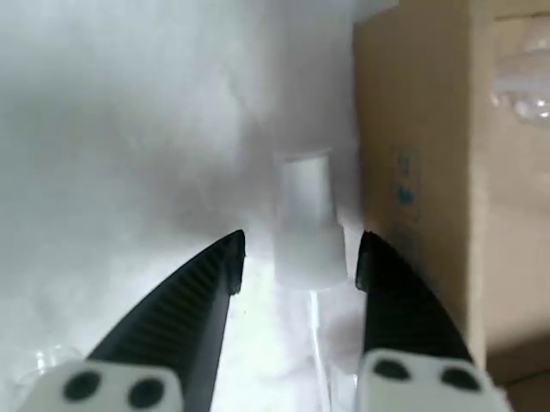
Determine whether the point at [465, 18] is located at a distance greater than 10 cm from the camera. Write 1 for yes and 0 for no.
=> 0
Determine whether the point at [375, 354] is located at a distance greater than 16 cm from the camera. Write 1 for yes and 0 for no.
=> 0
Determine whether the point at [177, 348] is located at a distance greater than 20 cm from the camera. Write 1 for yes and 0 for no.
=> 0
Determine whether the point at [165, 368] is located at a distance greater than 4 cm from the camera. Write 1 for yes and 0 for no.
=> 1
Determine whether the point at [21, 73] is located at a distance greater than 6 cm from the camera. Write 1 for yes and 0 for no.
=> 1
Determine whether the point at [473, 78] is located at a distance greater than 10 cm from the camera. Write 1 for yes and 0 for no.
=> 0
